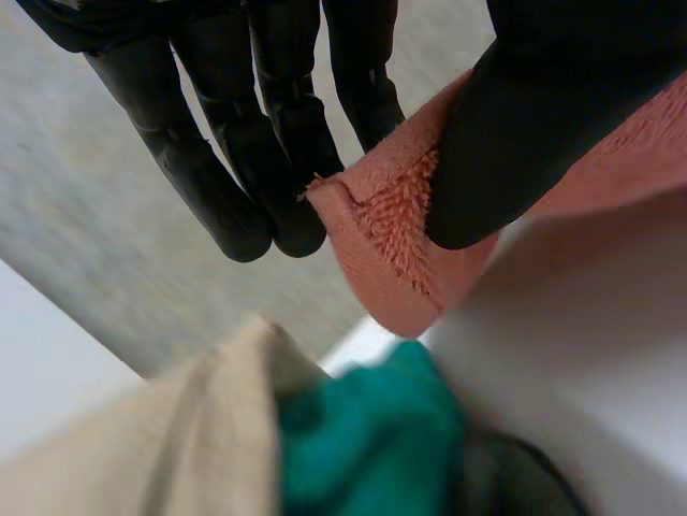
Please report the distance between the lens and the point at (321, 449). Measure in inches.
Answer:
8.0 inches
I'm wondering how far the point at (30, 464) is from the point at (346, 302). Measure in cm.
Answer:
49.7 centimeters
